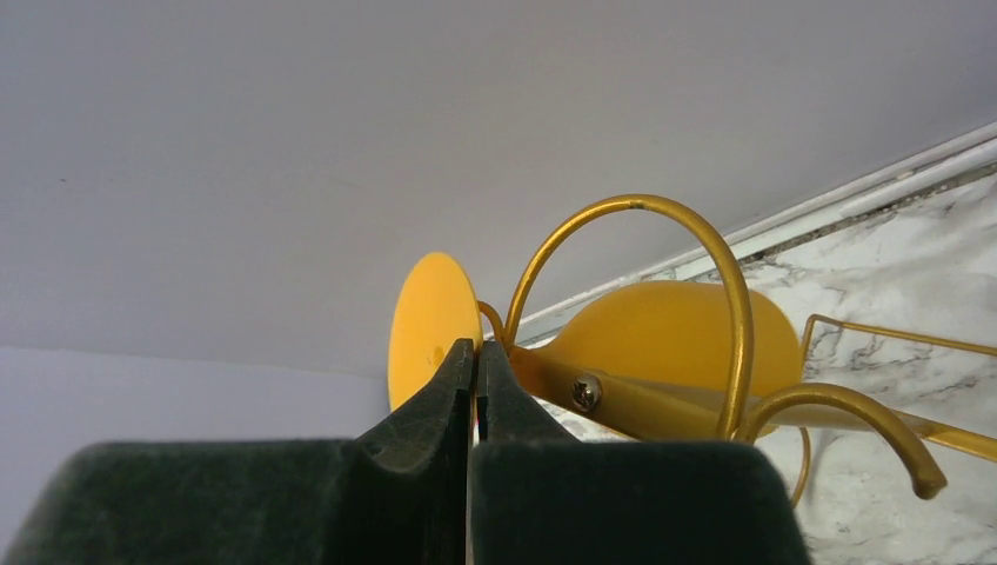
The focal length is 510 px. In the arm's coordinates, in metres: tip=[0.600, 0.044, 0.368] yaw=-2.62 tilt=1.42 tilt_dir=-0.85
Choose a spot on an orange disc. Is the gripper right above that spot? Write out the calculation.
Orange disc: pixel (437, 318)
Spot straight below the gripper: (913, 444)
Error right in the picture ~ -0.020 m
Error up in the picture ~ 0.015 m
Picture right, in the arm's axes = (cos(yaw), sin(yaw)) = (cos(-2.62), sin(-2.62)) = (-0.867, -0.498)
Picture up, in the arm's axes = (-sin(yaw), cos(yaw)) = (0.498, -0.867)
Move = error right * picture right + error up * picture up = -0.020 * (-0.867, -0.498) + 0.015 * (0.498, -0.867) = (0.025, -0.003) m
New position = tip + move = (0.600, 0.044) + (0.025, -0.003) = (0.625, 0.041) m
Distance to move = sqrt(0.025**2 + (-0.003)**2) = 0.025 m
Lined up (within 0.02 m)? 0.025 >= 0.02, so no
